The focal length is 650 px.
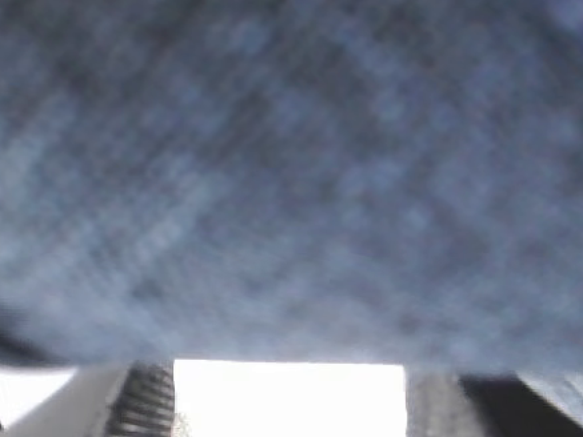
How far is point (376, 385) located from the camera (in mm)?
214

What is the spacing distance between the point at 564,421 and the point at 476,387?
0.011 m

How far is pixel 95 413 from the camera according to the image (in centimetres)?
8.1

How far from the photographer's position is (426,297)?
6.1cm

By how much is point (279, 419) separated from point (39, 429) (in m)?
0.173

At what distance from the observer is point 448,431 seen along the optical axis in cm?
9.0

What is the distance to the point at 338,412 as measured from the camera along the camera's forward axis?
0.728ft

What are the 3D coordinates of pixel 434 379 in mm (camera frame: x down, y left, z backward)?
(24, -21, -97)

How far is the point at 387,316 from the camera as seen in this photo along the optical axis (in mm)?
63

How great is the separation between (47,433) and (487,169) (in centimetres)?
5.8

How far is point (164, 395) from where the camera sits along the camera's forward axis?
110 mm

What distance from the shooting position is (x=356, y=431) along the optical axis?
21.4 cm

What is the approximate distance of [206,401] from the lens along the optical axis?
0.902 feet

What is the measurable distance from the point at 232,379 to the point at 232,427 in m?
0.019

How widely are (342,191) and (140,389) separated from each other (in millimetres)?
55

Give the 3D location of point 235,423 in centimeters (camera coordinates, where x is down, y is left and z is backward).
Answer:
(8.0, 2.2, -25.8)

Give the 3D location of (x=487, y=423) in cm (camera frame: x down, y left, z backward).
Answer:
(2.5, -2.4, -7.9)
